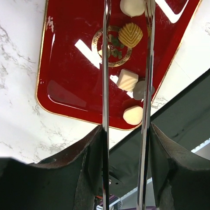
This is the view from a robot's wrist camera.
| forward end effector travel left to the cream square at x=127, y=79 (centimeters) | 10.4 |
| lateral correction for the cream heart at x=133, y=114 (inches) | right 0.4 |
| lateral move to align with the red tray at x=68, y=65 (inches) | left 3.2 |
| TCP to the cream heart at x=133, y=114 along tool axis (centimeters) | 8.2 |
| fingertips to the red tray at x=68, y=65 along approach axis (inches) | 4.7 |
